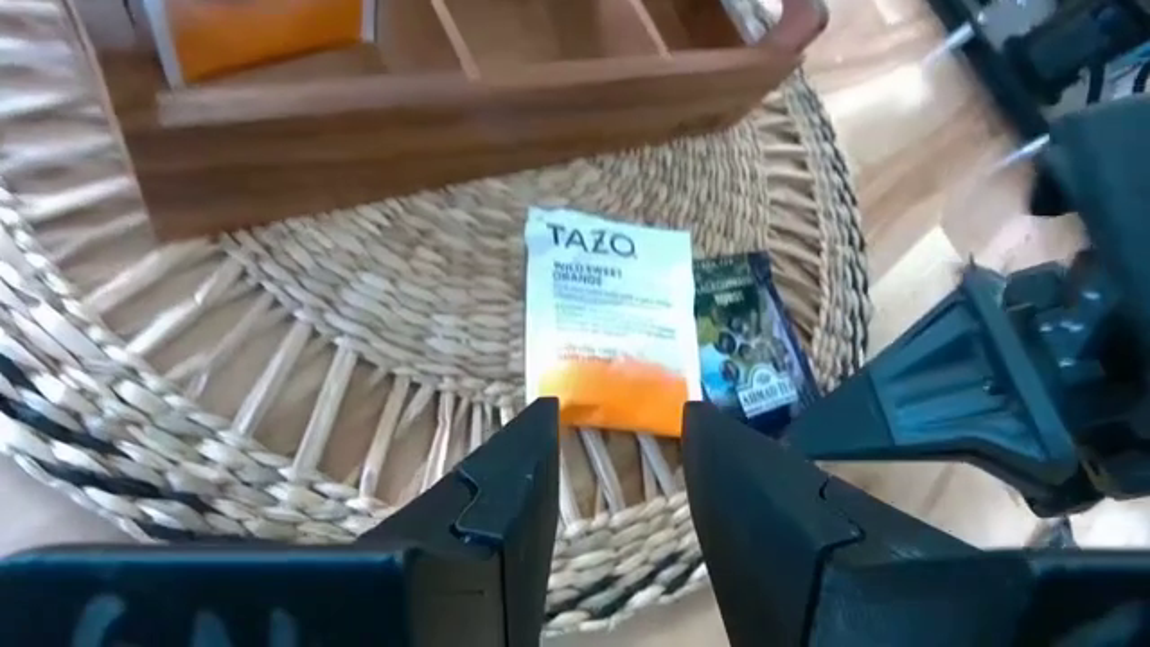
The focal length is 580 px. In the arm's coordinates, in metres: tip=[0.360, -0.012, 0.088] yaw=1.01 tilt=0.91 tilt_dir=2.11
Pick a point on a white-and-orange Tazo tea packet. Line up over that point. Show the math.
White-and-orange Tazo tea packet: at (611, 315)
Where the gripper would land: (482, 490)
Gap right in the picture ≈ 0.039 m
Gap up in the picture ≈ 0.061 m
Picture right, in the arm's axes = (cos(yaw), sin(yaw)) = (cos(1.01), sin(1.01)) = (0.532, 0.847)
Picture up, in the arm's axes = (-sin(yaw), cos(yaw)) = (-0.847, 0.532)
Move = gap right · picture right + gap up · picture up = 0.039 · (0.532, 0.847) + 0.061 · (-0.847, 0.532) = (-0.031, 0.065) m
Target = tip + move = (0.360, -0.012) + (-0.031, 0.065) = (0.329, 0.053) m
Distance to move = √((-0.031)² + 0.065²) = 0.072 m
Lined up to begin with (within 0.02 m)? 0.072 ≥ 0.02, so no
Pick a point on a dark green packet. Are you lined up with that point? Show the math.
Dark green packet: at (744, 338)
Where the gripper would land: (482, 490)
Gap right in the picture ≈ 0.100 m
Gap up in the picture ≈ 0.065 m
Picture right, in the arm's axes = (cos(yaw), sin(yaw)) = (cos(1.01), sin(1.01)) = (0.532, 0.847)
Picture up, in the arm's axes = (-sin(yaw), cos(yaw)) = (-0.847, 0.532)
Move = gap right · picture right + gap up · picture up = 0.100 · (0.532, 0.847) + 0.065 · (-0.847, 0.532) = (-0.002, 0.119) m
Target = tip + move = (0.360, -0.012) + (-0.002, 0.119) = (0.358, 0.107) m
Distance to move = √((-0.002)² + 0.119²) = 0.119 m
Lined up (within 0.02 m)? 0.119 ≥ 0.02, so no
